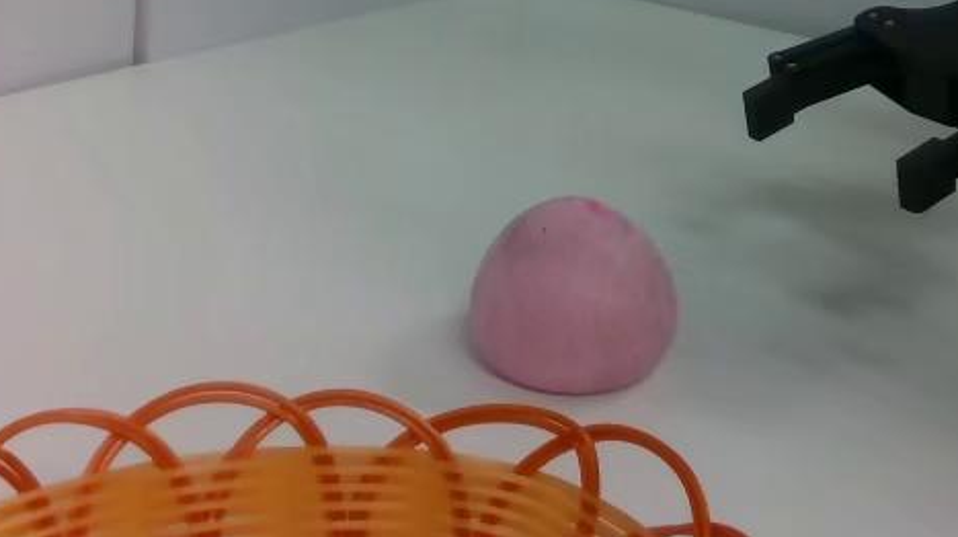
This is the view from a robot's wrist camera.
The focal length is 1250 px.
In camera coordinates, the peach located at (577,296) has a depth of 35 centimetres.
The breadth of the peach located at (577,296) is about 6 centimetres.
